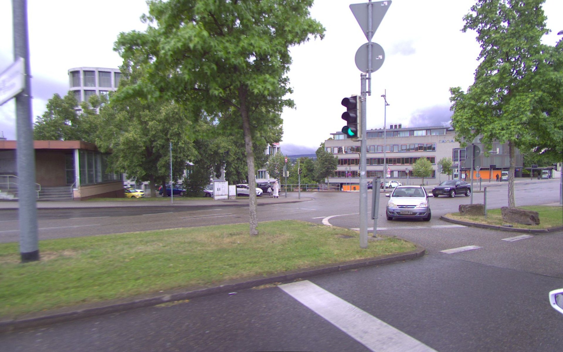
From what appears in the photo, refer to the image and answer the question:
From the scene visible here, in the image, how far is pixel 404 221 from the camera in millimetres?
10725

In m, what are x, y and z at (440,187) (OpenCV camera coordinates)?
(15.68, 0.95, 28.85)

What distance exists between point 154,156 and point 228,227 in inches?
668

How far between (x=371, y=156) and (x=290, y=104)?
245 ft

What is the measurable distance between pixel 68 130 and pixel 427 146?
237 feet

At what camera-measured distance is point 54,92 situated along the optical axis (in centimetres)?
3156

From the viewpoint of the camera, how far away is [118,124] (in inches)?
811

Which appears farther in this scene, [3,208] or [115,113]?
[115,113]

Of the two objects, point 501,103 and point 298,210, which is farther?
point 298,210

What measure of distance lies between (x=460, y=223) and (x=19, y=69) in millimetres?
12054

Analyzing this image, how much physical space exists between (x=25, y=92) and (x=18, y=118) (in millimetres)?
426

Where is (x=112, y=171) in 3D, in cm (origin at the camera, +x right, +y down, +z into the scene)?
(-1317, -49, 2223)

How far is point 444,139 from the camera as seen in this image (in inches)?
2792

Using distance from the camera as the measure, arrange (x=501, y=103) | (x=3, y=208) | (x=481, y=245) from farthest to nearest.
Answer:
(x=3, y=208)
(x=501, y=103)
(x=481, y=245)

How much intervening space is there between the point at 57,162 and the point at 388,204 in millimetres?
24552

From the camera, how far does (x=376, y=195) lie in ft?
23.8

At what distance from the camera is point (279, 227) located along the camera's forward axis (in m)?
8.77

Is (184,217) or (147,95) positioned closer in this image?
(147,95)

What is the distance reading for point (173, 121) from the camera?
1955cm

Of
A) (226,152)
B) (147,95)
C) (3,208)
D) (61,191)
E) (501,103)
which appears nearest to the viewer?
(147,95)

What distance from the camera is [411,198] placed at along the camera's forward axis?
11.6m

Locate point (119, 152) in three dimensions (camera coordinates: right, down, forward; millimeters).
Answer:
(-11346, -1718, 19950)

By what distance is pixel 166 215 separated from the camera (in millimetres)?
13505
